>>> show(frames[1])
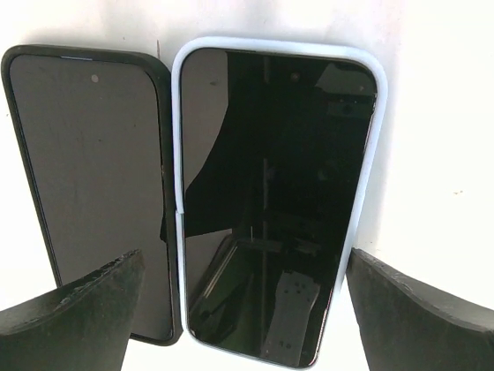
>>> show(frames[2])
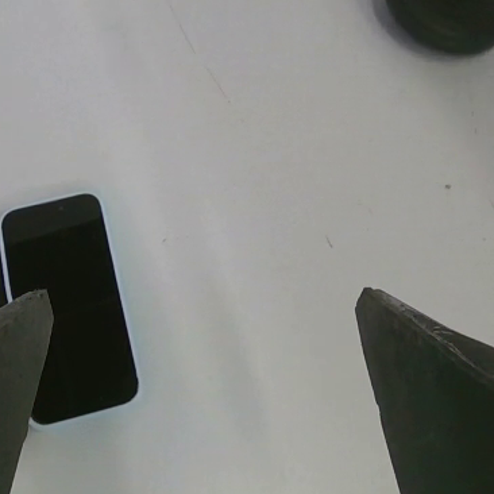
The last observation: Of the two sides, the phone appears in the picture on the left.
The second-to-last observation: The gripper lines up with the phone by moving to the left.
